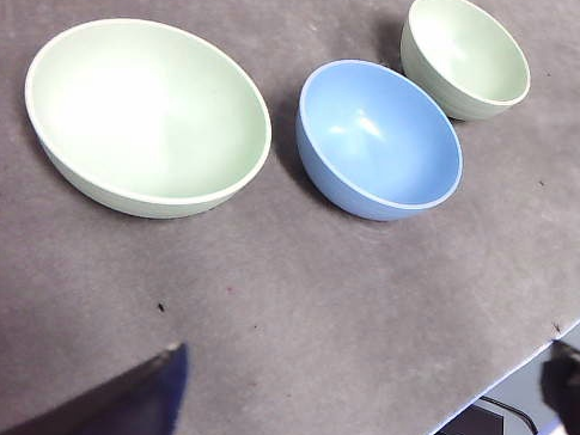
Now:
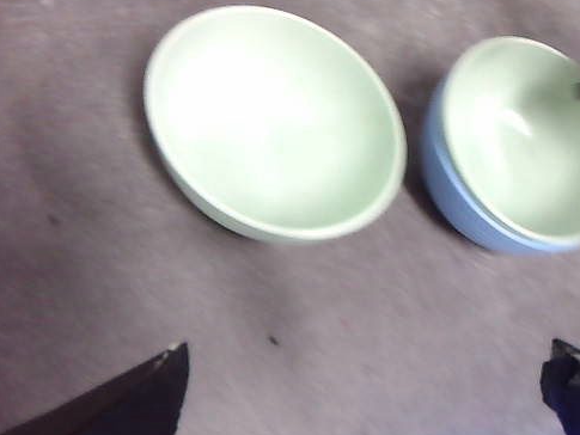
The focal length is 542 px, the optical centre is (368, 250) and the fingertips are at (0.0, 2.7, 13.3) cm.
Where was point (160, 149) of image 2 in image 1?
[44, 144]
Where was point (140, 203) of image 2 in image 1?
[28, 195]
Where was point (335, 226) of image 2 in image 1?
[218, 192]
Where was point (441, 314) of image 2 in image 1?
[325, 279]
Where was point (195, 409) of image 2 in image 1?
[85, 369]
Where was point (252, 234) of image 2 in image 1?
[139, 211]
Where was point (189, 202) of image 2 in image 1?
[75, 190]
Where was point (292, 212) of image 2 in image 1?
[177, 186]
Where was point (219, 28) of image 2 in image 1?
[95, 37]
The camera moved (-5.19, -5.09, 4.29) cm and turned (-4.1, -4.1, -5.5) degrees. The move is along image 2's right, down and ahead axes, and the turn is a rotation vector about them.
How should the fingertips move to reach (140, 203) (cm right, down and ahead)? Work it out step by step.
In image 1: (28, 195)
Lens distortion: small
Corrected for the turn = (28, 195) rotated by (4.1, 4.1, 5.5) degrees = (85, 129)
Parallax in y = 129 − 203 = -74 px
Pixels from centre = 129 − 250 = -121 px
Depth = (focal length × move down − pixels from centre × move ahead) ÷ parallax = (542 × (-5.09) − (-121) × 4.29) ÷ (-74) = (-2758.78 − (-519.09)) ÷ (-74) = -2239.69 ÷ (-74) = 30.3 cm
Right of the camera = (x − centre x) × depth ÷ focal length = (140 − 368) × 30.3 ÷ 542 = -12.7 cm
Down from the camera = (y − centre y) × depth ÷ focal length = (203 − 250) × 30.3 ÷ 542 = -2.6 cm
From the fingertips = (right, down, depth) − fingertips = (-12.7, -2.6, 30.3) − (0.0, 2.7, 13.3) = (-12.7, -5.3, 17.0) cm
Would the fingertips close on that exact spot? no
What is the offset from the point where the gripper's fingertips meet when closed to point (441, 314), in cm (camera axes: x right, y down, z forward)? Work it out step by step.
In image 1: (325, 279)
Lens distortion: small
Corrected for the turn = (325, 279) rotated by (4.1, 4.1, 5.5) degrees = (363, 238)
Parallax in x = 363 − 441 = -78 px
Pixels from centre = 363 − 368 = -5 px
Depth = (focal length × move right − pixels from centre × move ahead) ÷ parallax = (542 × (-5.19) − (-5) × 4.29) ÷ (-78) = (-2812.98 − (-21.45)) ÷ (-78) = -2791.53 ÷ (-78) = 35.8 cm
Right of the camera = (x − centre x) × depth ÷ focal length = (441 − 368) × 35.8 ÷ 542 = 4.8 cm
Down from the camera = (y − centre y) × depth ÷ focal length = (314 − 250) × 35.8 ÷ 542 = 4.2 cm
From the fingertips = (right, down, depth) − fingertips = (4.8, 4.2, 35.8) − (0.0, 2.7, 13.3) = (4.8, 1.5, 22.5) cm
Would the fingertips close on that exact spot? no
